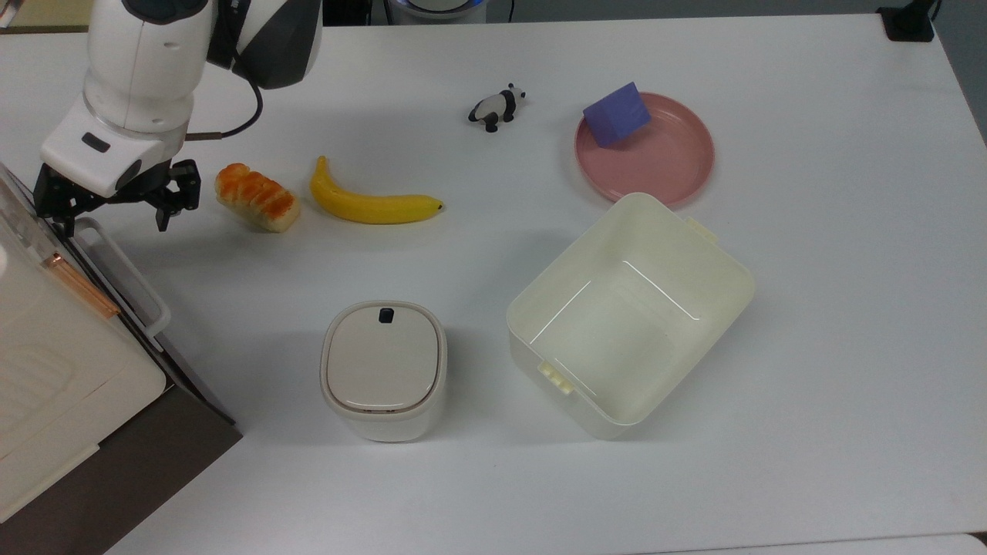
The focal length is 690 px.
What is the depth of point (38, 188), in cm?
67.6
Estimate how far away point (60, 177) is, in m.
0.66
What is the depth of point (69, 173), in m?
0.57
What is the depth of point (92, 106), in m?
0.58
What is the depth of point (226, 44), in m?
0.61
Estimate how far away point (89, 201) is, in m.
0.69
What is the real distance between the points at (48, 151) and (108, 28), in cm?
12.6
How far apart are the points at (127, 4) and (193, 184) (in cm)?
25.7
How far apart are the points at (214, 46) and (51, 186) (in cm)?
21.2
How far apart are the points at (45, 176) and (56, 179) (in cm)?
1.4
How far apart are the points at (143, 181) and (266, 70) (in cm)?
16.4
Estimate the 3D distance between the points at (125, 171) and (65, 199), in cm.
16.4
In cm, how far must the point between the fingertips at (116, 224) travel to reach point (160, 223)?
4.4
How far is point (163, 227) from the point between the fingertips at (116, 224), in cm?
4.8
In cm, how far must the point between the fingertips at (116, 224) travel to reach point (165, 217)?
5.3
